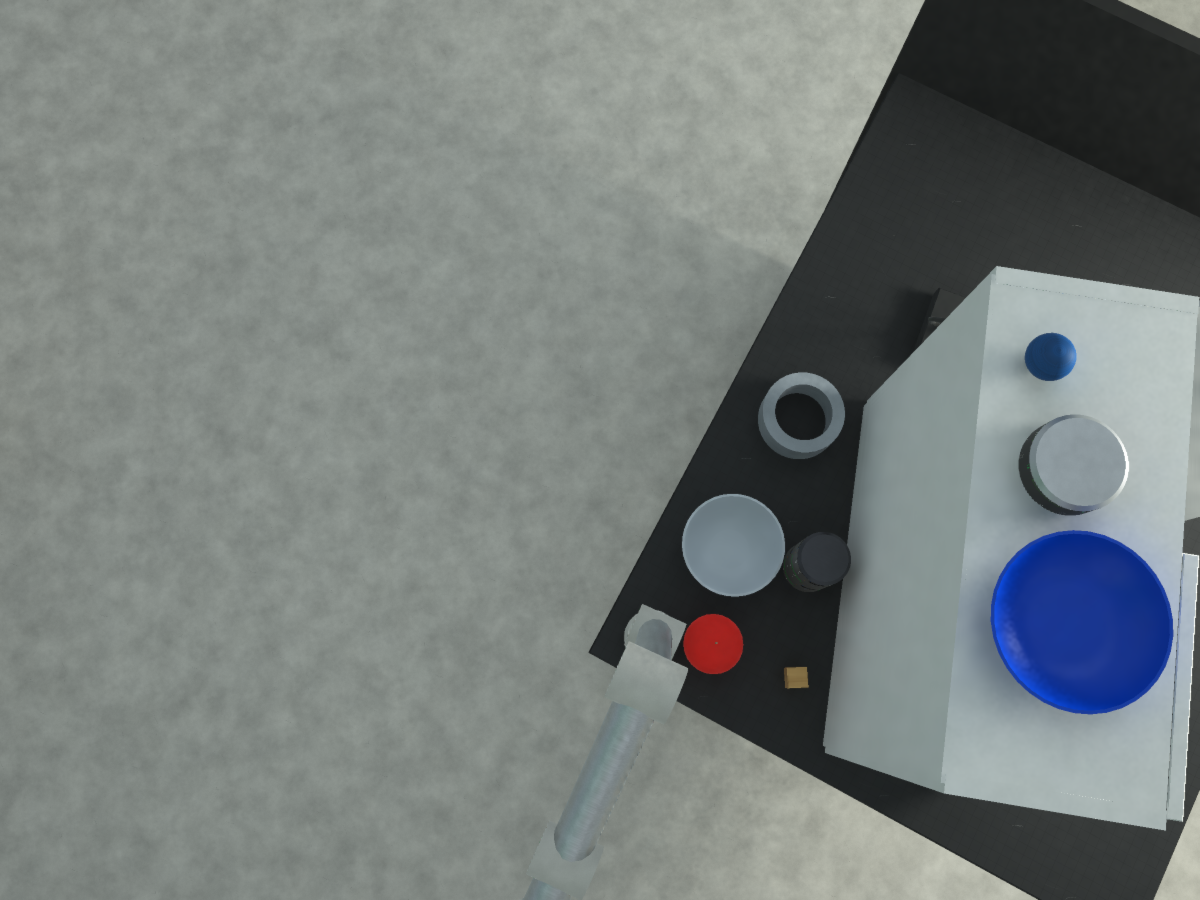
1. Depth to the bowl at (1082, 622), please. Use a full sentence.
The bowl at (1082, 622) appears at a camera distance of 3.2 feet.
2. Compared to the can at (817, 562), how much farther from the lens is point (554, 315)? Use a full sentence.
The offset in depth of point (554, 315) relative to the can at (817, 562) is 3.6 feet.
3. Taking depth into account, what's the distance between the can at (817, 562) and the bowl at (1082, 622)? Use a full sentence.
The can at (817, 562) and the bowl at (1082, 622) sit about 1.4 feet from each other.
4. More than 9 feet between the camera and point (1192, 720)?
No
5. what is distance between point (100, 867) and point (1192, 720)
Use a full sentence.
The estimated distance from point (1192, 720) to point (100, 867) is 6.5 feet.
